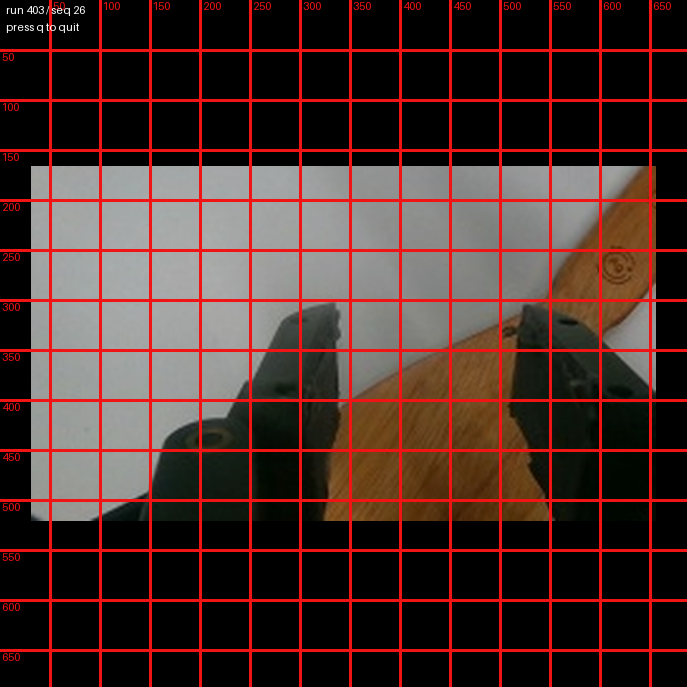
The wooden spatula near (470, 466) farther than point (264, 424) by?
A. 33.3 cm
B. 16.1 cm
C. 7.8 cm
C

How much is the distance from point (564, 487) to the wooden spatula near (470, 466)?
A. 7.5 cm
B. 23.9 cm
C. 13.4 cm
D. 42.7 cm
A

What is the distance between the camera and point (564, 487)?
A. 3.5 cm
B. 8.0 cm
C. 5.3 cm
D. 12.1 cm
B

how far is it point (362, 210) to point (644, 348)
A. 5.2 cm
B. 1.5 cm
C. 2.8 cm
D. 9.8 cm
D

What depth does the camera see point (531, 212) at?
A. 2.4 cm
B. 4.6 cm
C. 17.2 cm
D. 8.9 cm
C

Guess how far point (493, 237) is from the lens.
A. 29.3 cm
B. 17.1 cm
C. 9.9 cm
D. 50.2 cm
B

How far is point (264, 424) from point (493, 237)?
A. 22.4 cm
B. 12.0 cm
B

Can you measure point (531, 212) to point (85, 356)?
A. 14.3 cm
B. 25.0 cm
A

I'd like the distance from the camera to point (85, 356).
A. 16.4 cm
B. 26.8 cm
A

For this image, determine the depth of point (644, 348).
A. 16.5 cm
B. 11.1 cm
A

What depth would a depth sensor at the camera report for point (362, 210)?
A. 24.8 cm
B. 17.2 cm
B

